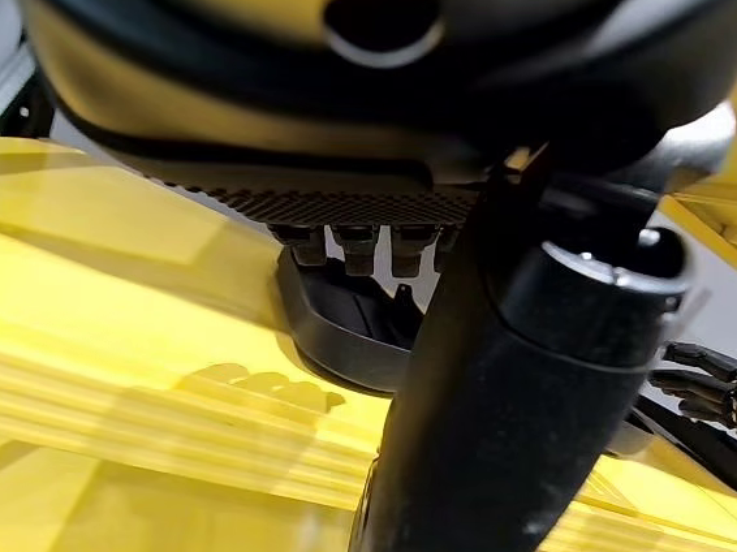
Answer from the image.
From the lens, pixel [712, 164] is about 6.3 centimetres away.
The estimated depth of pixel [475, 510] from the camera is 7.4 centimetres.
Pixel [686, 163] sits 6.0 centimetres from the camera.
